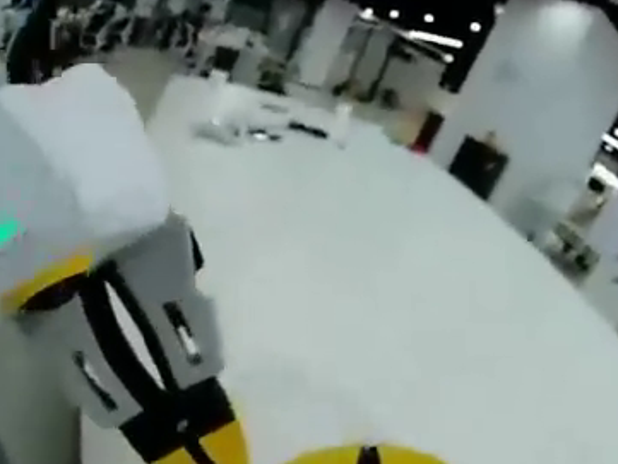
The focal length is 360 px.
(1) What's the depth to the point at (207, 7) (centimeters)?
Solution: 448.8 centimeters
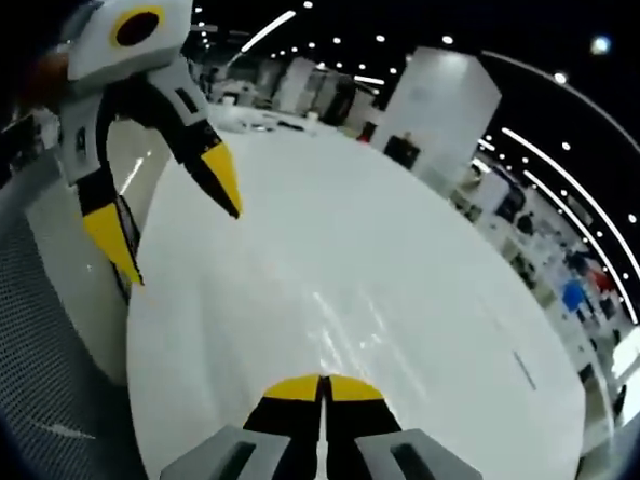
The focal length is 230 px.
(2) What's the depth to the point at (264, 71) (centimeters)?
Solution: 405.8 centimeters
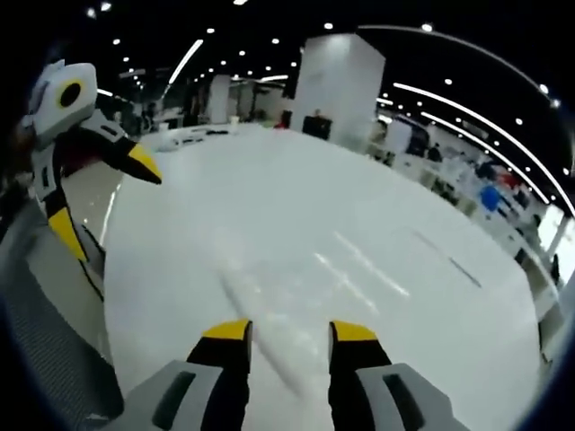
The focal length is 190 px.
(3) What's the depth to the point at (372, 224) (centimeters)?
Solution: 38.1 centimeters
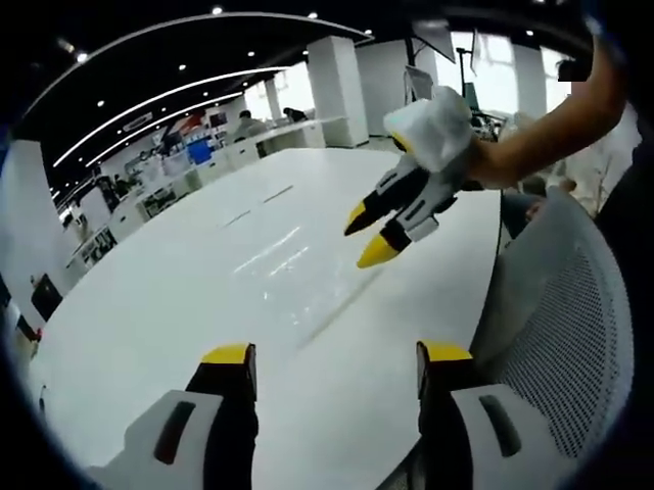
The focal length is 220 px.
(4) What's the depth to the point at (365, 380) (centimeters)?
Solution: 19.3 centimeters
